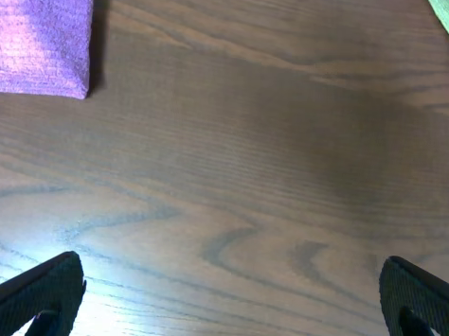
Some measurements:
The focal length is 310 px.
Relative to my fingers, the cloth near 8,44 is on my left.
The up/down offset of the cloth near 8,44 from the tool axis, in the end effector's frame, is 5.6 cm up.
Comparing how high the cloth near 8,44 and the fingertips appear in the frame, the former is higher.
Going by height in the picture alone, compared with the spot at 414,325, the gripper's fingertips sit higher.
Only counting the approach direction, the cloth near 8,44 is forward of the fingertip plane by 24.5 cm.
